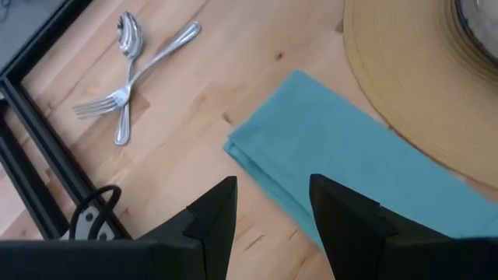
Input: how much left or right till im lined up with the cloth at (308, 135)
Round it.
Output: right by 5 cm
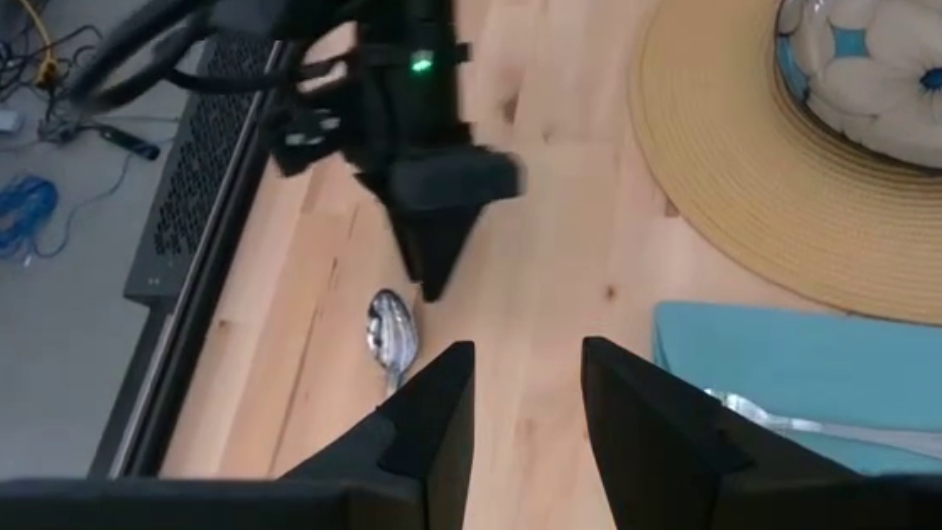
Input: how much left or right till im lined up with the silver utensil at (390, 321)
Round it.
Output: left by 7 cm
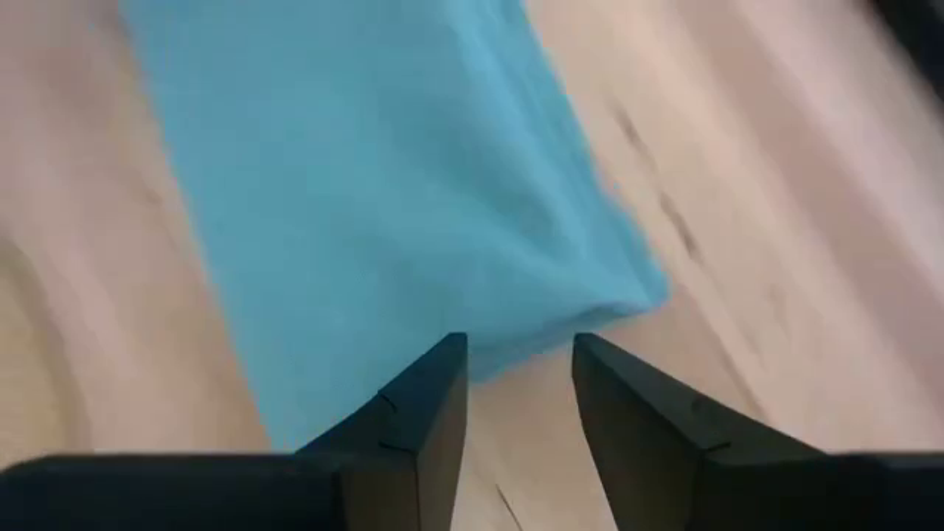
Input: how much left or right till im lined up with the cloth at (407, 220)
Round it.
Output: left by 3 cm
